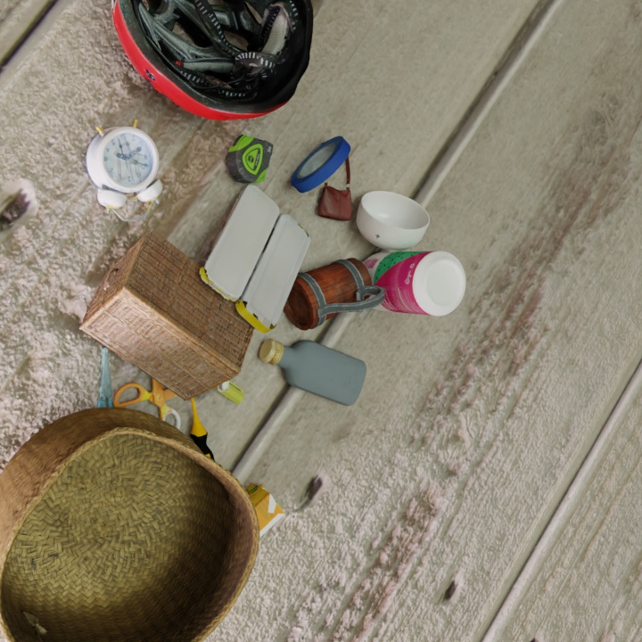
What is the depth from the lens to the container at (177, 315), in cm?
103.5
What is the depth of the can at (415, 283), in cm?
116.9
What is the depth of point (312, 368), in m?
1.161
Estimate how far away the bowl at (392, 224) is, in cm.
119.6
